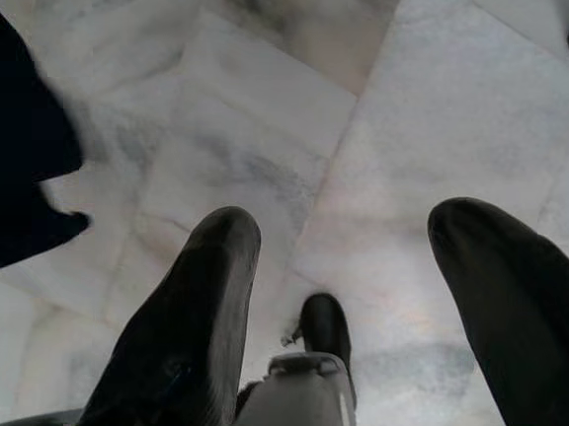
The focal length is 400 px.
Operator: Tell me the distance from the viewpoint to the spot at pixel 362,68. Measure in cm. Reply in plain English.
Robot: In camera coordinates, the spot at pixel 362,68 has a depth of 59.4 cm.
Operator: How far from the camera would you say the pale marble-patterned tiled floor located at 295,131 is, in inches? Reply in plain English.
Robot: Looking through the camera, the pale marble-patterned tiled floor located at 295,131 is about 23.7 in away.
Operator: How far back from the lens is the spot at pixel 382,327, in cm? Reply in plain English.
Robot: The spot at pixel 382,327 has a depth from the camera of 61.0 cm.
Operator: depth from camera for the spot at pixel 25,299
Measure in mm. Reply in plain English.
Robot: The z-distance from the camera to the spot at pixel 25,299 is 625 mm.
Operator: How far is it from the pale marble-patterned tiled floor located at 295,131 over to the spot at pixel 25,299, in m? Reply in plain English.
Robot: The direct distance between the pale marble-patterned tiled floor located at 295,131 and the spot at pixel 25,299 works out to 0.500 m.
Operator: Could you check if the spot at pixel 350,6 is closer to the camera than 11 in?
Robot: No
